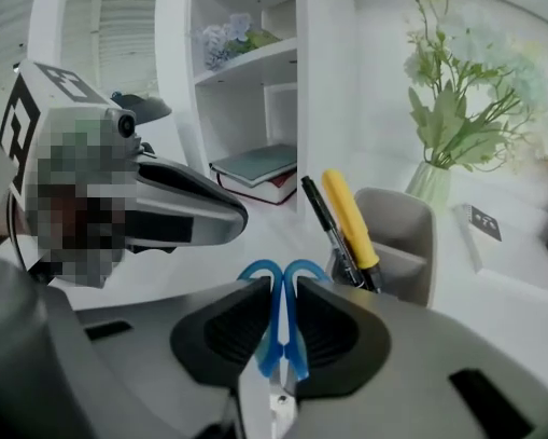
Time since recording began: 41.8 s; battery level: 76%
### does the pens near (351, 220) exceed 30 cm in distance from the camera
no

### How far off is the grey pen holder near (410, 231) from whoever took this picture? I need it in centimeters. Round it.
The grey pen holder near (410, 231) lies at roughly 15 cm from the camera.

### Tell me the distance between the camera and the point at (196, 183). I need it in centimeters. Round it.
The point at (196, 183) lies at roughly 12 cm from the camera.

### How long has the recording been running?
The recording has been running for 41.8 s.

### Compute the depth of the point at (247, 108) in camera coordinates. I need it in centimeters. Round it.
The point at (247, 108) appears at a camera distance of 39 cm.

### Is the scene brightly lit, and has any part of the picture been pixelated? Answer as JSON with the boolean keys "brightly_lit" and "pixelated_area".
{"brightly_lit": true, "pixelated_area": true}

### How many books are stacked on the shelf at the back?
There are two books stacked on the shelf.

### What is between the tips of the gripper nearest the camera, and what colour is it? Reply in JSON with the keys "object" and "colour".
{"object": "scissors", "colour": "blue"}

